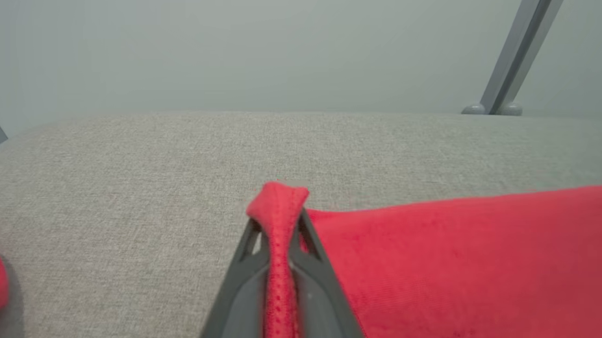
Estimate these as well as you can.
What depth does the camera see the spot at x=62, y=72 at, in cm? Around 54.4cm
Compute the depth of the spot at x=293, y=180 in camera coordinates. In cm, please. Around 21.7cm
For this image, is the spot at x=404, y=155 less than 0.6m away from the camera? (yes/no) Yes
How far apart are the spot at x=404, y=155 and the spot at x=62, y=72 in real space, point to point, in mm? Around 606mm
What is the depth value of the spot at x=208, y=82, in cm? Around 55.7cm
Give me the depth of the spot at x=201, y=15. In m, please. Around 0.492m
